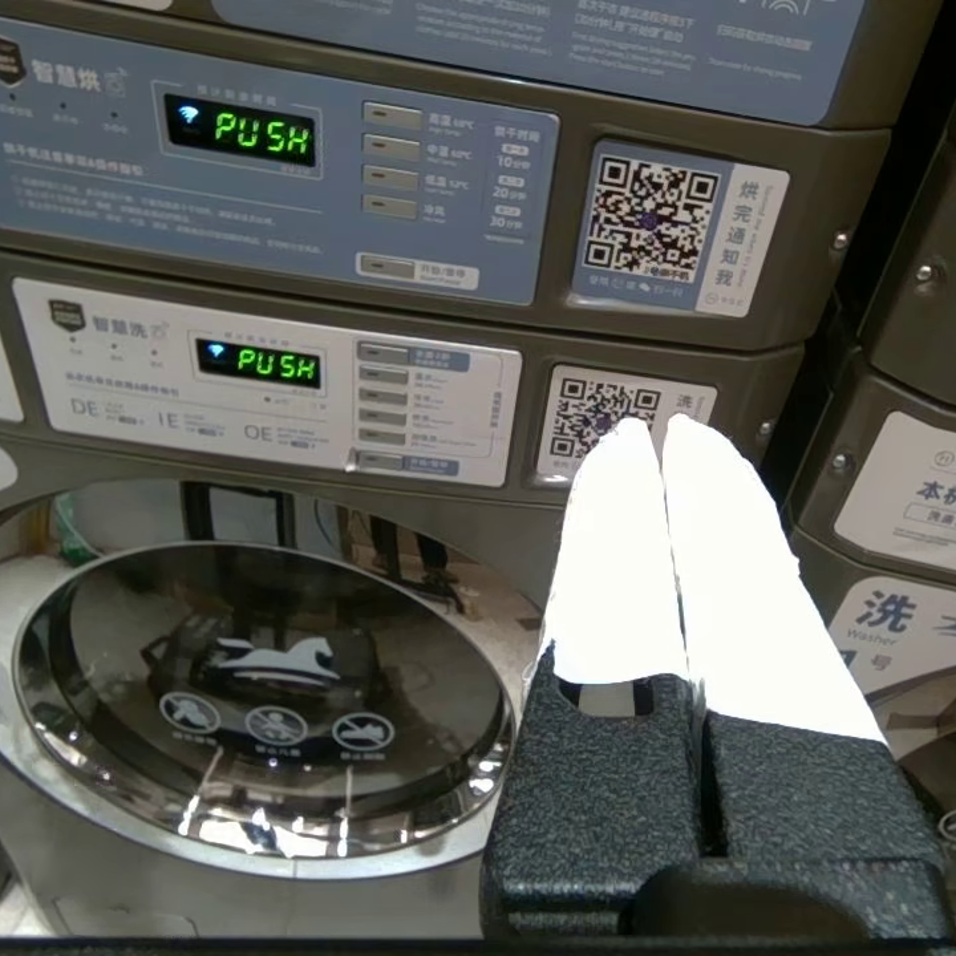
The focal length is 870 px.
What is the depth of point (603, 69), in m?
0.395
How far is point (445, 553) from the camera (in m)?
0.615
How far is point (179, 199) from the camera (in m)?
0.431
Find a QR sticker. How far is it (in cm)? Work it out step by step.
Position in the image: (652, 201)
Opposite edges: (591, 208), (708, 230)
Span in the image = sqrt((708 - 591)^2 + (230 - 208)^2) = 119 px
Actual span: about 6.3 cm
Depth = focal length * actual span / span in the image = 870 * 6.3 / 119 = 46.1 cm
